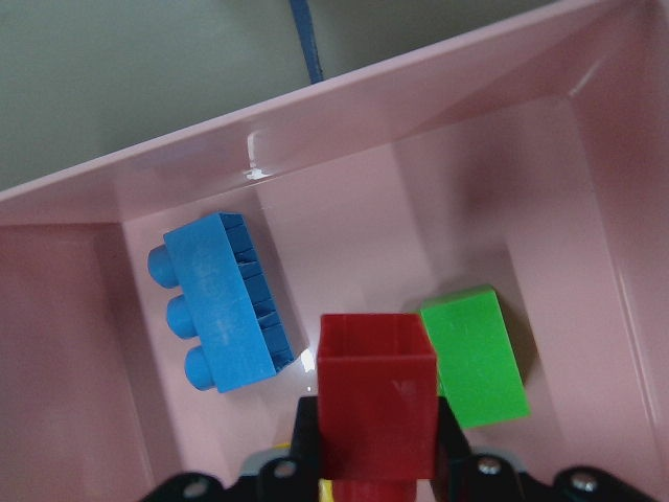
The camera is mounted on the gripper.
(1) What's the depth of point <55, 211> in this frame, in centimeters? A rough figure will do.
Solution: Approx. 26 centimeters
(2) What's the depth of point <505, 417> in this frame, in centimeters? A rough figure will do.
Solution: Approx. 24 centimeters
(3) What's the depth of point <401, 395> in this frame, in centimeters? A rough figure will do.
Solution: Approx. 13 centimeters
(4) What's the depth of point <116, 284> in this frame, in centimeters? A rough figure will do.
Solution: Approx. 32 centimeters
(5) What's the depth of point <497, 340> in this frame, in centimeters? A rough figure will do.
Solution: Approx. 24 centimeters
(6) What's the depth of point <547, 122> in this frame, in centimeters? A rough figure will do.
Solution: Approx. 26 centimeters
